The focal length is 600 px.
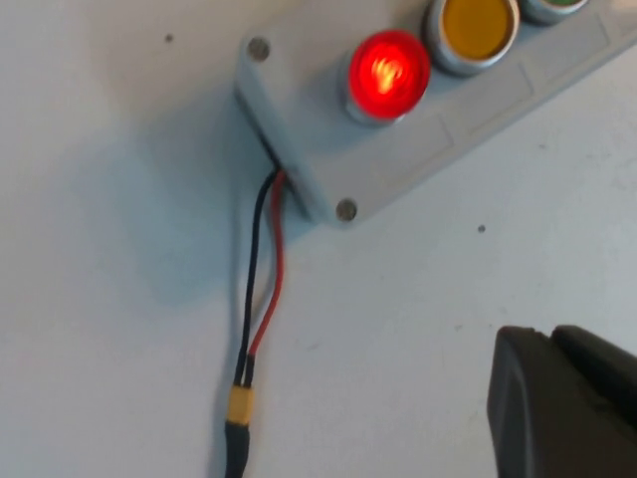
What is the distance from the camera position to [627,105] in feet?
0.93

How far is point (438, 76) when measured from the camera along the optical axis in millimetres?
201

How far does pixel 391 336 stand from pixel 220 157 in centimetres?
11.1

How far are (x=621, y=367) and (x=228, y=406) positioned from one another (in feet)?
0.62

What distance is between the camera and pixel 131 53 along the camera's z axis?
25.4 centimetres

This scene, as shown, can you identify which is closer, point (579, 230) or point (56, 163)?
point (56, 163)

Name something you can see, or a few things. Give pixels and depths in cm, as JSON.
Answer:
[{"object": "yellow connector", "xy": [240, 405], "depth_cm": 25.9}]

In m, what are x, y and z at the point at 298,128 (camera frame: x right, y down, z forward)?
(-0.005, -0.038, 0.196)

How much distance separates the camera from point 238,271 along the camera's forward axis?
0.26 metres

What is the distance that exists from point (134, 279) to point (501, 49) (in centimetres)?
16.9

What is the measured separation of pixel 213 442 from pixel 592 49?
216 mm

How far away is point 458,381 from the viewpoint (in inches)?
11.06

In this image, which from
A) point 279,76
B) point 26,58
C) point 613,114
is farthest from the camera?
point 613,114

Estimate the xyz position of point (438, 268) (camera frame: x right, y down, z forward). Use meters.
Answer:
(0.058, 0.010, 0.277)

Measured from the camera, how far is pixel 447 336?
0.28 metres

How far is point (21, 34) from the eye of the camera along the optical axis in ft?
0.81

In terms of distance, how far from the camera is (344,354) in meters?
0.27

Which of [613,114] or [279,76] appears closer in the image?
[279,76]
